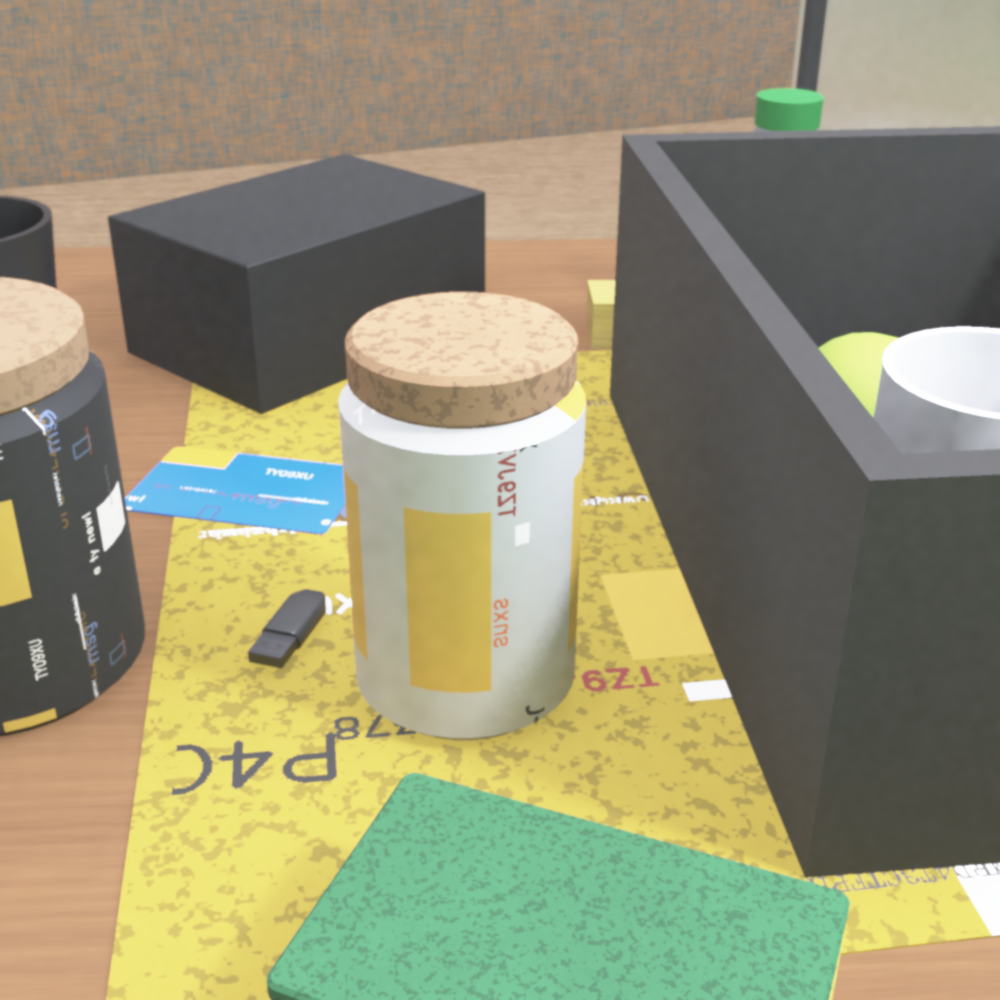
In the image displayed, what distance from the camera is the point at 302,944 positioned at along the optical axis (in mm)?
283

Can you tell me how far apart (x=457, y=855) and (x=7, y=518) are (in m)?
0.157

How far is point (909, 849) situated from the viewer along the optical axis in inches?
13.64

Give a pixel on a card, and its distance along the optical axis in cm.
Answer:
(242,490), 52.7 cm

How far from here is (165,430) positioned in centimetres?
57.7

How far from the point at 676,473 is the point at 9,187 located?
3494mm

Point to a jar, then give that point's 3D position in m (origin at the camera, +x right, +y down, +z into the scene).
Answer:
(463,510), at (-0.010, 0.003, 0.349)

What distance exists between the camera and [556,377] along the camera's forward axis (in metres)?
0.347

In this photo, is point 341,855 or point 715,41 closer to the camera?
point 341,855

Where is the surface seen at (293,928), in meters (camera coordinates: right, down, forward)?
(-0.052, 0.108, 0.332)

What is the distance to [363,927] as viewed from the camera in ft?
0.943

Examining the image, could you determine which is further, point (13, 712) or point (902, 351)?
point (902, 351)

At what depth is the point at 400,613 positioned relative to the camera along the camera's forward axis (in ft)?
1.217

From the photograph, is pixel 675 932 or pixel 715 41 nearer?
pixel 675 932

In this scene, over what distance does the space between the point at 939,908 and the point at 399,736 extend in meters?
0.159

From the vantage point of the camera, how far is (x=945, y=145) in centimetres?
55.2

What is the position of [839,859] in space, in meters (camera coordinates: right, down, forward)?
(0.089, 0.095, 0.346)

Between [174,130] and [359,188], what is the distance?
3237 millimetres

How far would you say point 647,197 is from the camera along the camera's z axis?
19.83 inches
